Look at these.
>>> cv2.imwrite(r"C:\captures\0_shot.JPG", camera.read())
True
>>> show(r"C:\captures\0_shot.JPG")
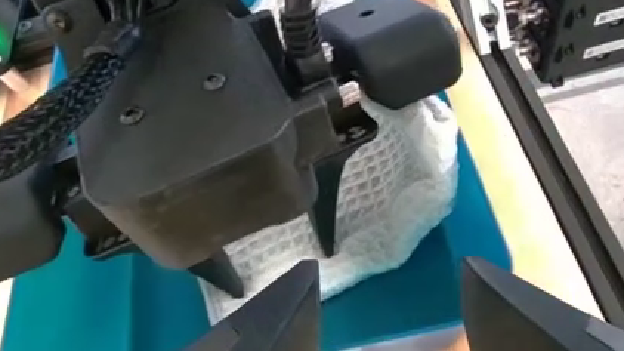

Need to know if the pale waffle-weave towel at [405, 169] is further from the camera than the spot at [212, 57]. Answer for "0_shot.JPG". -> Yes
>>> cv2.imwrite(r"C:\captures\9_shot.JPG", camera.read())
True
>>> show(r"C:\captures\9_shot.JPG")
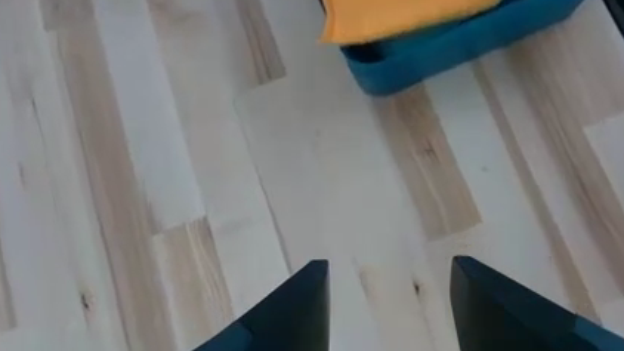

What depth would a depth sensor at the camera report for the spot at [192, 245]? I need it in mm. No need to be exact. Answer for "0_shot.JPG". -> Approximately 120 mm
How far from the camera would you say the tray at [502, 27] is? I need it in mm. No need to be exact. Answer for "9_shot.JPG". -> Approximately 300 mm
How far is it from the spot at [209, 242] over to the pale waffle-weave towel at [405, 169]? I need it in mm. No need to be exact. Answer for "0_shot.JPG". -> Approximately 123 mm
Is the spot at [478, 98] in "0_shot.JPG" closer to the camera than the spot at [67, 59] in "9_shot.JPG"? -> Yes
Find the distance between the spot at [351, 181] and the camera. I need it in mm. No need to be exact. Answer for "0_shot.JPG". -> Approximately 228 mm
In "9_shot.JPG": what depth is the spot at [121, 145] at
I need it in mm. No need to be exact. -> Approximately 372 mm
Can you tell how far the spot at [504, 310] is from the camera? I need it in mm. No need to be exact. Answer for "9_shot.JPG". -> Approximately 74 mm
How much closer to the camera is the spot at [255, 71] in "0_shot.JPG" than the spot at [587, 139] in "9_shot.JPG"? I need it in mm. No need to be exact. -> 196 mm
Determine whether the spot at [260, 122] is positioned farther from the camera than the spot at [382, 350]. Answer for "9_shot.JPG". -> Yes
